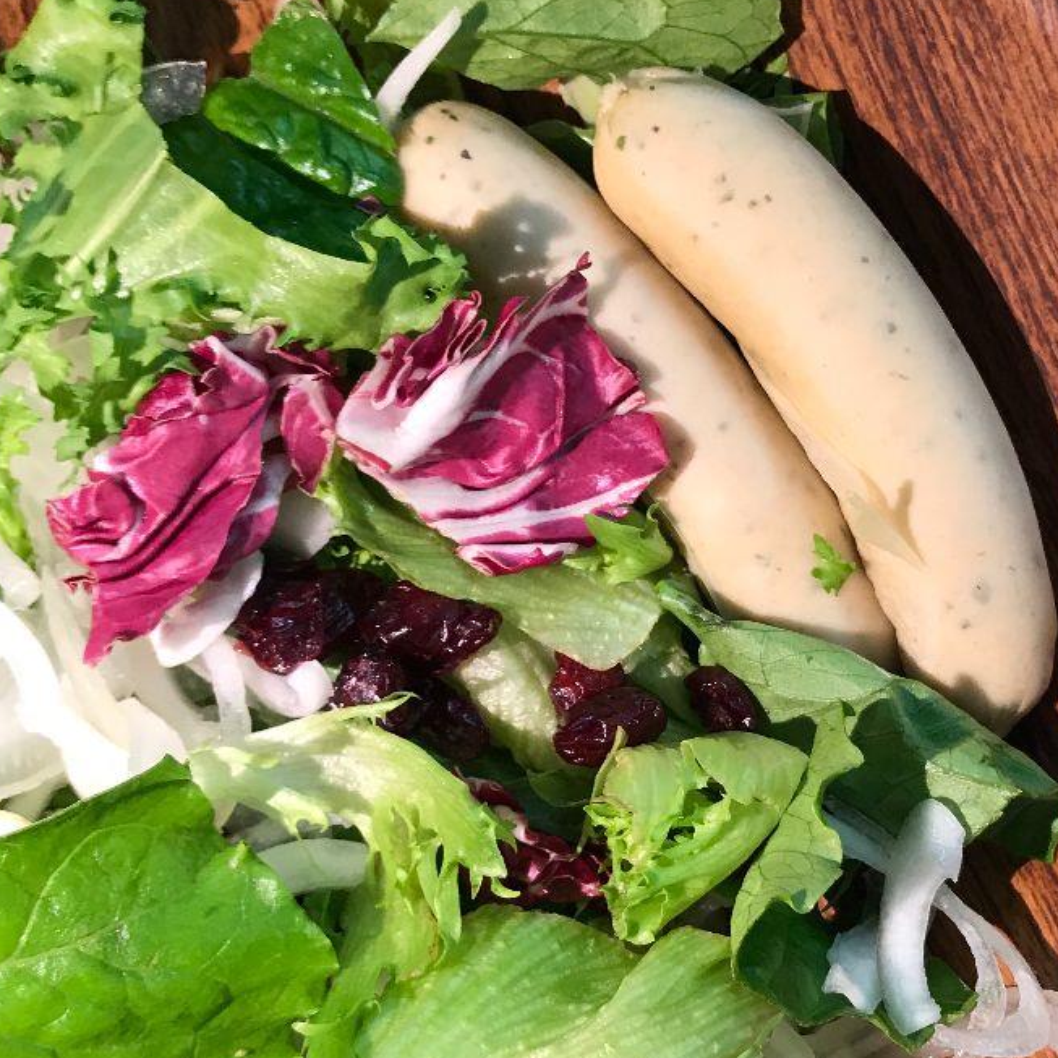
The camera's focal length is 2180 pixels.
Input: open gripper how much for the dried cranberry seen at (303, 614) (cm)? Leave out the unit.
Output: 1.3
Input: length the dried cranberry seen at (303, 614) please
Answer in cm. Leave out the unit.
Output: 2.1
